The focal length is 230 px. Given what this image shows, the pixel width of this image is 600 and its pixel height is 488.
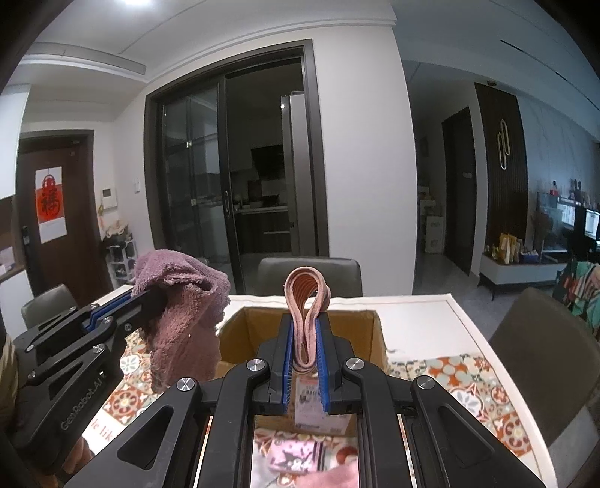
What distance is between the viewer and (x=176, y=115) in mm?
1503

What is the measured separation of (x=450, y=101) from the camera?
205.5 centimetres

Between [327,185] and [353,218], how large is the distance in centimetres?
26.8

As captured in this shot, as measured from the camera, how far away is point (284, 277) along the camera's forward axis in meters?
0.789

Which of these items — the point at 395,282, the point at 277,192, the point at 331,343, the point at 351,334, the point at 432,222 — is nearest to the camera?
the point at 331,343

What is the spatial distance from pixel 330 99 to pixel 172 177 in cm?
143.1

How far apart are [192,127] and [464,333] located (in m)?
2.112

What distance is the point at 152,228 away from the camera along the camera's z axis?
174.9 cm

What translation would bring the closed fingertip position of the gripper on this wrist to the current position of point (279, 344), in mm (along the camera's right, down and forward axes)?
(-11, 0, -35)

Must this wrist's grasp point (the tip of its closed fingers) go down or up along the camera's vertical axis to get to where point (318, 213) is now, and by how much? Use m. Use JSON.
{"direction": "up", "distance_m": 0.326}

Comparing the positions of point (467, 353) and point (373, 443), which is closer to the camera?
point (373, 443)

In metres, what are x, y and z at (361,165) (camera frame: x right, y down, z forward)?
(0.359, -0.574, 1.313)

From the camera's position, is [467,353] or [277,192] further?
[277,192]

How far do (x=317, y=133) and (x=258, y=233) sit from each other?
7.976ft

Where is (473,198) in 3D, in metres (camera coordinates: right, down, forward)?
(2.027, -0.715, 2.155)

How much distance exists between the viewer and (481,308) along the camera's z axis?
1659mm

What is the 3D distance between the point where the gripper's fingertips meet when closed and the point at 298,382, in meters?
0.146

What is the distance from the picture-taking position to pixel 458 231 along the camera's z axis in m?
2.657

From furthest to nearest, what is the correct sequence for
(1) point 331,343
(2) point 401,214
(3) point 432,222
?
(3) point 432,222
(2) point 401,214
(1) point 331,343

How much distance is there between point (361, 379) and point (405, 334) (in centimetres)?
50.6

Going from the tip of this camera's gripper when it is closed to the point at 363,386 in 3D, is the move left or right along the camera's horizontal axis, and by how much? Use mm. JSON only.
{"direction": "right", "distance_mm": 19}

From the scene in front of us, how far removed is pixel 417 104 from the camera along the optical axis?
254.9 cm

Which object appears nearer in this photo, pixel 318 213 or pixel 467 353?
pixel 467 353

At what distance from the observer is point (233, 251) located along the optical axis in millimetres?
1763

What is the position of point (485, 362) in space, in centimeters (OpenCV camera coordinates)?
(38.7, 22.0, 34.1)

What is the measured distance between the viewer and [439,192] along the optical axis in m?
3.092

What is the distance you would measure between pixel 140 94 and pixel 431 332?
2.683 meters
